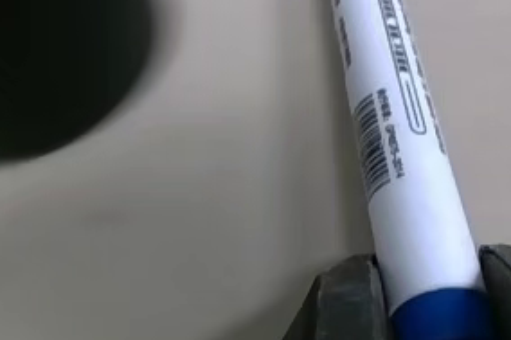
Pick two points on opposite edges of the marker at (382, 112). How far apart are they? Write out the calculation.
True size: about 1.3 cm
Endpoints: (353, 119), (431, 101)
Apparent size = sqrt((431 - 353)^2 + (119 - 101)^2) = 80 px
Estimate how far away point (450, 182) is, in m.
0.106
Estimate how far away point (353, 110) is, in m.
0.118
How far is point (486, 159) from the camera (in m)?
0.121
